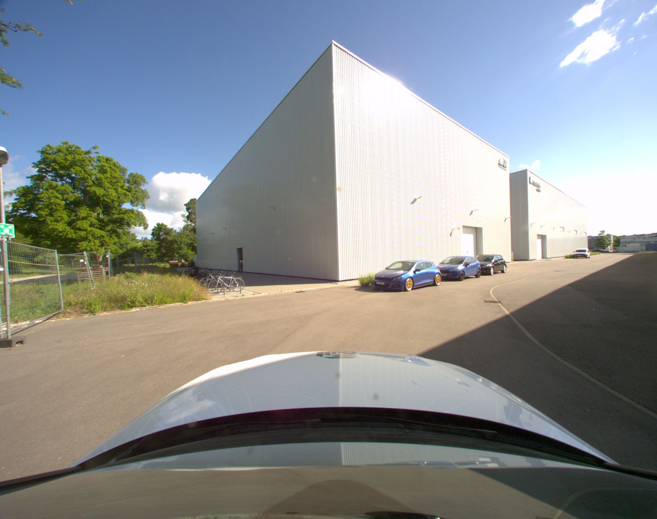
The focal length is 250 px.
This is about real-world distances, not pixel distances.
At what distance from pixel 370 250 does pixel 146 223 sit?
5979cm

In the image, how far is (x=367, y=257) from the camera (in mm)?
16379

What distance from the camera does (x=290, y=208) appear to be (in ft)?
63.6

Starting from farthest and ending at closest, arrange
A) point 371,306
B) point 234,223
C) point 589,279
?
point 234,223 → point 589,279 → point 371,306

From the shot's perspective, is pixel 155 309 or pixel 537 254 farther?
pixel 537 254

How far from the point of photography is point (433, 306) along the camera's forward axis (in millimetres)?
7787

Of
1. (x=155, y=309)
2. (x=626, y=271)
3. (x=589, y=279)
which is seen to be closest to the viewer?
(x=155, y=309)

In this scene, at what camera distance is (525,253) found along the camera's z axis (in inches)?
1551

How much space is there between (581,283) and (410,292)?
7.87 meters

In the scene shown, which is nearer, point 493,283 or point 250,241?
point 493,283

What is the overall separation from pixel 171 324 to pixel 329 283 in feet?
31.0

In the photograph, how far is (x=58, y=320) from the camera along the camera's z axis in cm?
717

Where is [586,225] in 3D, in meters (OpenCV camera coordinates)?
(75.43, -9.40, 73.11)

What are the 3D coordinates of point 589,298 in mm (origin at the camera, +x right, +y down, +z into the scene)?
(7955, 1236, 7639)

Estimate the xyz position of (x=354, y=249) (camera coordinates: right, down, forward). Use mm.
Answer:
(1371, -517, 15663)

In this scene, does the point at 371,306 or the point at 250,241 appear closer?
the point at 371,306

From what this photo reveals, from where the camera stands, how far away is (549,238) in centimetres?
4572

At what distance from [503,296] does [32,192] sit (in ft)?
181

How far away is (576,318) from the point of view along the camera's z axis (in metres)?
5.73

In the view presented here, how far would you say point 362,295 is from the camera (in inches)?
403

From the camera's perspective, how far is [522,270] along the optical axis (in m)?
20.6

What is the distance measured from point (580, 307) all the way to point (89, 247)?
5008cm

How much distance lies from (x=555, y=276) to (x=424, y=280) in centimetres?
1066
